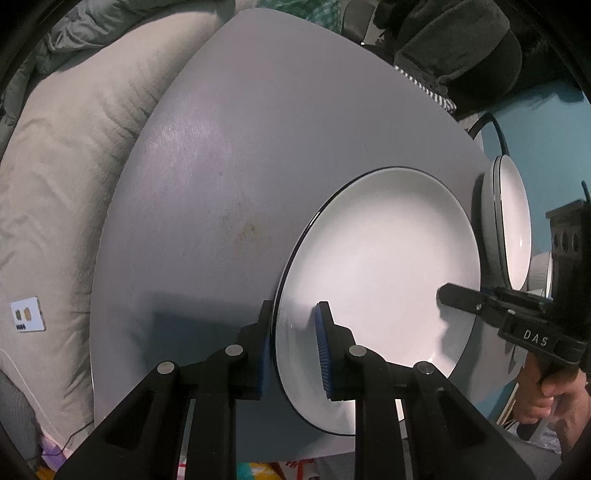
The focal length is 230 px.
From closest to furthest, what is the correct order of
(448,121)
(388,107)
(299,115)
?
(299,115)
(388,107)
(448,121)

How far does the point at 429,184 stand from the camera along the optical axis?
0.429 ft

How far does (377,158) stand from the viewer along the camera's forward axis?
14.8 cm

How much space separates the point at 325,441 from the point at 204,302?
0.16 metres

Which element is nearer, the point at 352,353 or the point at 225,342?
the point at 352,353

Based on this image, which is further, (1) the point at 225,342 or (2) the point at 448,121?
(2) the point at 448,121

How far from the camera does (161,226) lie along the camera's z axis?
0.350 feet

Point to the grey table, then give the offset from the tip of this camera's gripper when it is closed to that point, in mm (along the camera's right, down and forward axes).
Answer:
(258, 166), offset (-20, -82, -8)

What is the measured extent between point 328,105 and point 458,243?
5.61 inches

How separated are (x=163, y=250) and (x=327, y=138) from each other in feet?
0.39

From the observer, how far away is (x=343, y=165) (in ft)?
0.46

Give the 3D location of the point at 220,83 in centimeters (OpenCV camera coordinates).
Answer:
(-4.8, -10.7, 11.2)

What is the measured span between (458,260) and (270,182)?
155 mm

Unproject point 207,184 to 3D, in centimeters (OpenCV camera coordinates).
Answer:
(-4.8, -3.6, 11.4)

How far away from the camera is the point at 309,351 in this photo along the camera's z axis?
122mm

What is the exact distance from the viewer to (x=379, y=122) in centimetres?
15.0

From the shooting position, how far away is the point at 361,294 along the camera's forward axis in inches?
5.40

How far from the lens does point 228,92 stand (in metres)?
0.11
